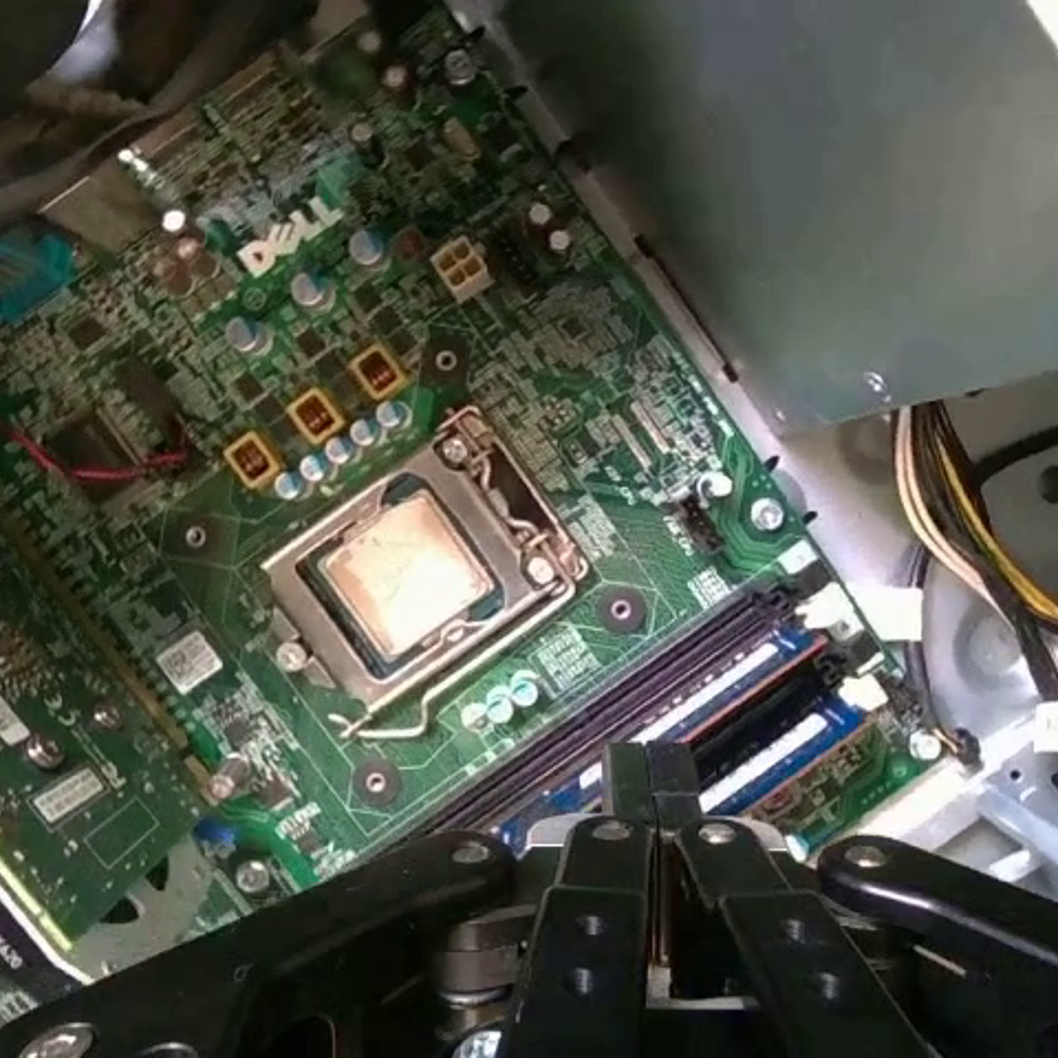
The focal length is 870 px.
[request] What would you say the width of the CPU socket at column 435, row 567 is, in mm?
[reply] Approximately 69 mm
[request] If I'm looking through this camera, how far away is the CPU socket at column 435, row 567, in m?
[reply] Approximately 0.210 m
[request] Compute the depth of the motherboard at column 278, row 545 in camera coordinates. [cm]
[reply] Approximately 21.1 cm
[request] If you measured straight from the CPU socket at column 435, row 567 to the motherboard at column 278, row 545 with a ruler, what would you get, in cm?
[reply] Approximately 3.9 cm
